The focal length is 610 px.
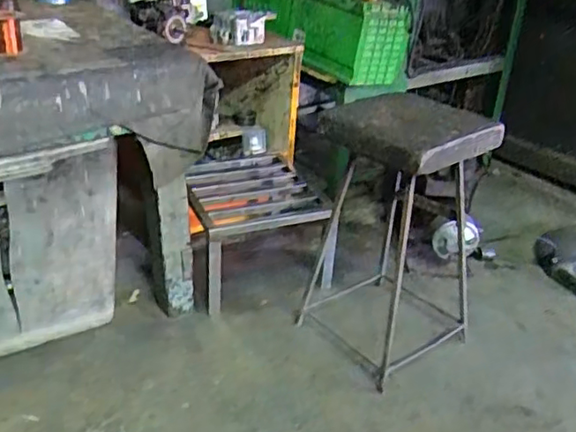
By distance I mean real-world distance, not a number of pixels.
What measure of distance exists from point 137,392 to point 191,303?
26.3 centimetres

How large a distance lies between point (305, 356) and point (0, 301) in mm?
579

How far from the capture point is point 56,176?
103.7cm

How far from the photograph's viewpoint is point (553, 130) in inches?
85.19

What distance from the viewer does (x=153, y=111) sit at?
3.493ft

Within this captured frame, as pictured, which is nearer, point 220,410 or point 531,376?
point 220,410

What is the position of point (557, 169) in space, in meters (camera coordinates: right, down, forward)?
(0.917, -0.157, 2.073)

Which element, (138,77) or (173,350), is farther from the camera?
(173,350)

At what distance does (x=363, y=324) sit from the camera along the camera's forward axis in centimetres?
128.9

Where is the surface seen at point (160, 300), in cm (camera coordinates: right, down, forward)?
(-27.0, 17.8, 128.9)

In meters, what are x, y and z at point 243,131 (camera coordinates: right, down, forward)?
(-0.129, -0.241, 1.747)

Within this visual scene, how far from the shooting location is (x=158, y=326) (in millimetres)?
1262

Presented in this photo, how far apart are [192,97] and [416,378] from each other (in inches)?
26.58

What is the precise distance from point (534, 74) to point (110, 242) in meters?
1.578

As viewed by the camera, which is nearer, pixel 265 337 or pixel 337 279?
pixel 265 337

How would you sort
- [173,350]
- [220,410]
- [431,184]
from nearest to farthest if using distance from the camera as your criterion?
1. [220,410]
2. [173,350]
3. [431,184]

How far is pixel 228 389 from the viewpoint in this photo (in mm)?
1122

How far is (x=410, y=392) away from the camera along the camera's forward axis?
114.1 centimetres

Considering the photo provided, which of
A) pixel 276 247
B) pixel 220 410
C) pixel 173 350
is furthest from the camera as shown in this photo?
pixel 276 247

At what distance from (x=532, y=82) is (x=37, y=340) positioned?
1749 millimetres

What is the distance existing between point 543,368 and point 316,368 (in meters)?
0.464

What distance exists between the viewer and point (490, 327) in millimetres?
1340

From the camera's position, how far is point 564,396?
1.168 meters
